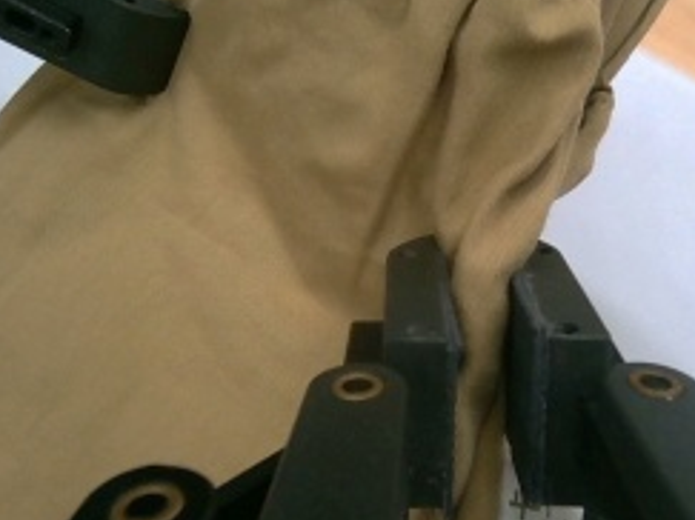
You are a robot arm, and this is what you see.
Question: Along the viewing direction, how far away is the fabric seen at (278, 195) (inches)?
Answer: Roughly 4.9 in.

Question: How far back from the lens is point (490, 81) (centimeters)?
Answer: Roughly 8.7 cm.

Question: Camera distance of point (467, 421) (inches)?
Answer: Roughly 3.5 in.

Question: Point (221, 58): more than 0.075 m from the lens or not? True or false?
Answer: True.

